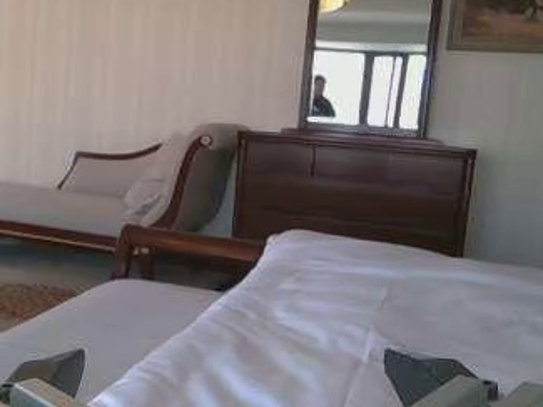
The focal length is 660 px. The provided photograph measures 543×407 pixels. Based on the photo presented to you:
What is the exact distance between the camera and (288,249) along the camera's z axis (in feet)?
5.50

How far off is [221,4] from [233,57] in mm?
317

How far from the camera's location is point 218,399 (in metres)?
0.77

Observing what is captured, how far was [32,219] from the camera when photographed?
346.5cm

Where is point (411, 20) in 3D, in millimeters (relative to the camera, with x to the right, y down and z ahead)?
(732, -968, 3593)

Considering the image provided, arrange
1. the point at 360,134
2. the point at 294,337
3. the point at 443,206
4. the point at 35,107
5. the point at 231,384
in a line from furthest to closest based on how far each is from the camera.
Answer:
the point at 35,107 → the point at 360,134 → the point at 443,206 → the point at 294,337 → the point at 231,384

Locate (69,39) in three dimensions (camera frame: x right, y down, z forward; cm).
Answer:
(-128.1, -104.3, 406.5)

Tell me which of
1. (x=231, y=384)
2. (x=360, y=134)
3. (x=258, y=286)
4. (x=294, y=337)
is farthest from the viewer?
(x=360, y=134)

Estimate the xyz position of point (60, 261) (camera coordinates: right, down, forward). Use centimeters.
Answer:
(-125.4, 34.3, 381.0)

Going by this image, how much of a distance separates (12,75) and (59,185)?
0.80m

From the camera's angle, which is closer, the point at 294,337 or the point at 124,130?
the point at 294,337

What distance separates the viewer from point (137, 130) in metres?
4.03

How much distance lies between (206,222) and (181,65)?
0.97m

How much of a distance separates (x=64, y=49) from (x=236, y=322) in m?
3.47

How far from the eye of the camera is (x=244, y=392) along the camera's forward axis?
79.9cm

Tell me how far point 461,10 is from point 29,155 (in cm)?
275.0

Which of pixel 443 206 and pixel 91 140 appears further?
pixel 91 140

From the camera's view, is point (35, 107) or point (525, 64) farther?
point (35, 107)

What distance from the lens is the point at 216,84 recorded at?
3.90 metres

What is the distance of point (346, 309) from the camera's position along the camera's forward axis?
1.17 m

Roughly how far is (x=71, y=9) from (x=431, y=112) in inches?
89.40

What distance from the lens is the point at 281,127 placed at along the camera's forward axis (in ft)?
12.60

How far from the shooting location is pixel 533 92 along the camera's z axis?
3.54 meters
